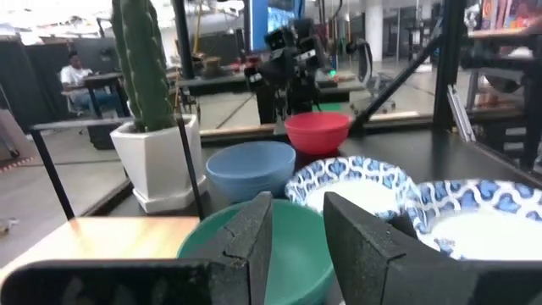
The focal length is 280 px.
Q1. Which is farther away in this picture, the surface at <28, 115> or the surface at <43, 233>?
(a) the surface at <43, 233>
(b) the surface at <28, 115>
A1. b

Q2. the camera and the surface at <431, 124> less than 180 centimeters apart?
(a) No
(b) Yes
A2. b

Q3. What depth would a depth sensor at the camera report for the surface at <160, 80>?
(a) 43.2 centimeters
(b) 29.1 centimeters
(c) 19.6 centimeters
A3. a

